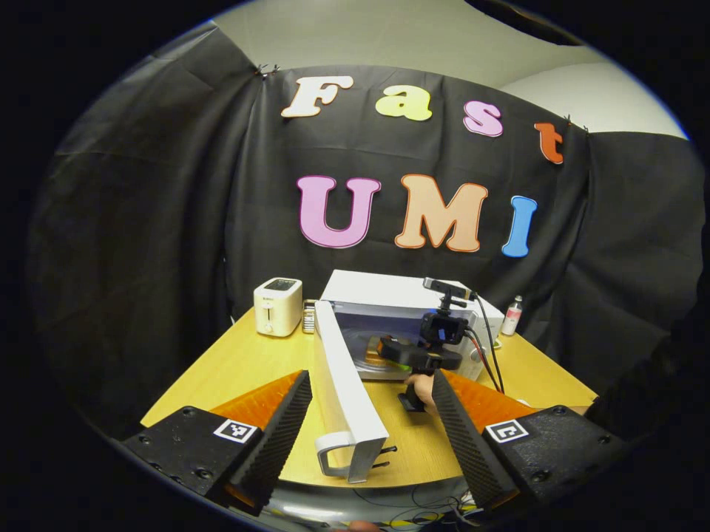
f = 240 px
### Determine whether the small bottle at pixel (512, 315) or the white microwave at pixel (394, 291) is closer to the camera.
white microwave

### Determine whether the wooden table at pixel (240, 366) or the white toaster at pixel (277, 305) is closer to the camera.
wooden table

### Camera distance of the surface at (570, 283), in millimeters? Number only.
741

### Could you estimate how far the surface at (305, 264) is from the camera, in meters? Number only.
0.898

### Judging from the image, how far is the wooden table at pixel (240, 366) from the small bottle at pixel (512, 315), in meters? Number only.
0.915

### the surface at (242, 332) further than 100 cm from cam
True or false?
False

